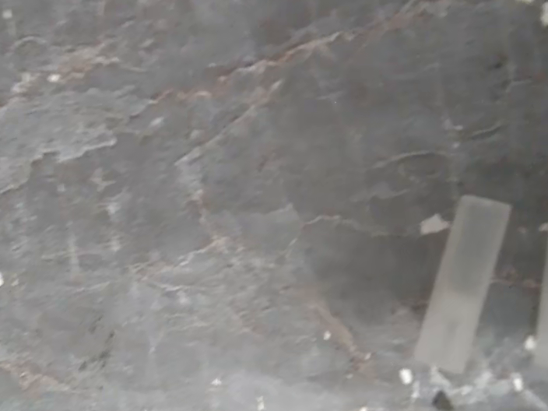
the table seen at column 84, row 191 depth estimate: 6.3 inches.
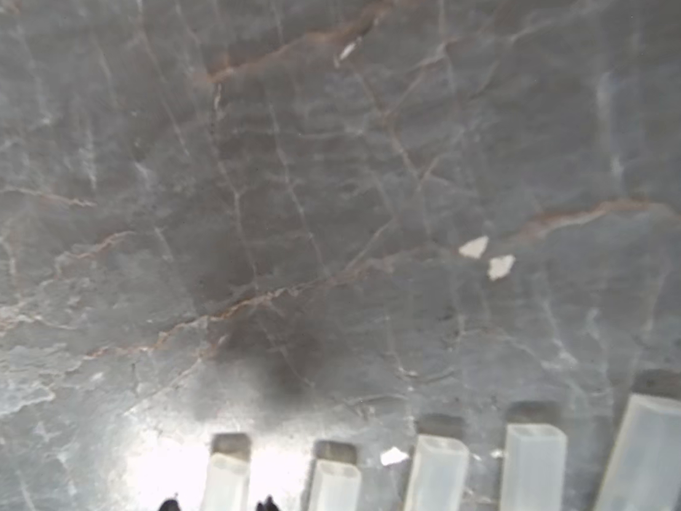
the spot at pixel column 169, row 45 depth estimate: 3.3 inches.
